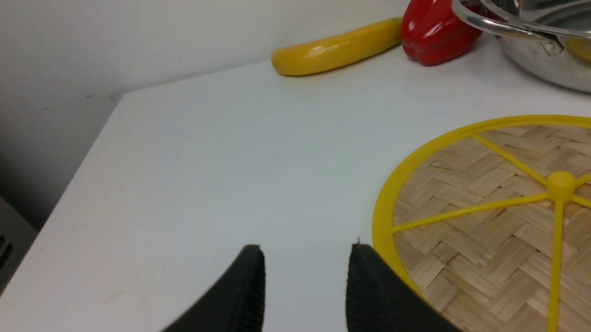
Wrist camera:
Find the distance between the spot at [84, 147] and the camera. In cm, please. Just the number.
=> 65
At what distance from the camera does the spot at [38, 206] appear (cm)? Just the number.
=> 73
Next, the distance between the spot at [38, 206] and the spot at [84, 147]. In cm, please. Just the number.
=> 17
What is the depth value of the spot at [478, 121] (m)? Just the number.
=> 0.37
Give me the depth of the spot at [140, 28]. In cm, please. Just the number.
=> 53
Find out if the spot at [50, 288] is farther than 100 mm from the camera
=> Yes.
